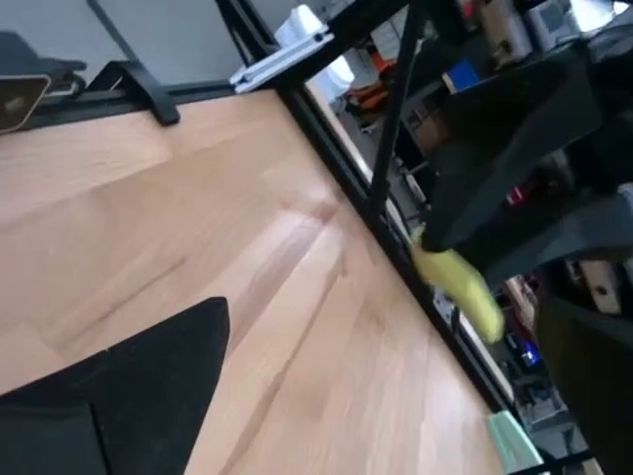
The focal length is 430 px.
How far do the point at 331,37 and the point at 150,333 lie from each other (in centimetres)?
52.9

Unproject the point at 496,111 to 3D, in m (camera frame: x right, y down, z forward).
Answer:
(0.071, -0.049, 0.163)

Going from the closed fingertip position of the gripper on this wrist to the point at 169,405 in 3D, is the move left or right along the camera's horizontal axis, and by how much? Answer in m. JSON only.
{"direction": "left", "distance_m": 0.044}

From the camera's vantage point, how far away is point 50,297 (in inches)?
8.57

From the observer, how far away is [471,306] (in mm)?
132

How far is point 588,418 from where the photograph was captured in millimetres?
84

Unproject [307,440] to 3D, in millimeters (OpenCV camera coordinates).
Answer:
(-6, 149, 314)

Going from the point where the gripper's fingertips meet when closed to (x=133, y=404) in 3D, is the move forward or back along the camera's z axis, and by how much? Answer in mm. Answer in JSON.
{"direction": "back", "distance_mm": 40}

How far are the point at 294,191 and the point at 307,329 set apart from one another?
0.17 metres

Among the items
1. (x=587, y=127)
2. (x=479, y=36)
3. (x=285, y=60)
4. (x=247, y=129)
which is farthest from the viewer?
(x=285, y=60)

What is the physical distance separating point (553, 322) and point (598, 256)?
0.09 metres

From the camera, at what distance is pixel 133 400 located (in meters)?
0.07

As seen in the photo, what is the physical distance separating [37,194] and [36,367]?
3.73 inches

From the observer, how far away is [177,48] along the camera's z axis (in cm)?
44.6

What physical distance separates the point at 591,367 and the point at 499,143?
8.8cm

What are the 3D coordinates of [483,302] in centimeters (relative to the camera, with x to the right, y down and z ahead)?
(5.3, 2.0, 13.1)

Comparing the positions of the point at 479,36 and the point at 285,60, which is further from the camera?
the point at 285,60

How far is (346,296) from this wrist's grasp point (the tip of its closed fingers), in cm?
36.7

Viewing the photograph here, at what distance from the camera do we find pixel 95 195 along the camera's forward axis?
0.27 m

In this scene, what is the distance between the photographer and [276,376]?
32.1 centimetres

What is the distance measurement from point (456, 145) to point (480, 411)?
0.60 m

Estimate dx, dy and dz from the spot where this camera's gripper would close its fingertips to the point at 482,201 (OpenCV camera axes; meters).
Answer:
(0.039, -0.031, 0.031)

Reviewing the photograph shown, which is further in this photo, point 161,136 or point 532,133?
point 161,136

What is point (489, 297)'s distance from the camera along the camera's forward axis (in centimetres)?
13.4

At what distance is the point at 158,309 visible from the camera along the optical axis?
266 millimetres

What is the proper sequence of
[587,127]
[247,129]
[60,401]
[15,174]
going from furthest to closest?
[247,129] > [15,174] > [587,127] > [60,401]

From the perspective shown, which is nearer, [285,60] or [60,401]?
[60,401]
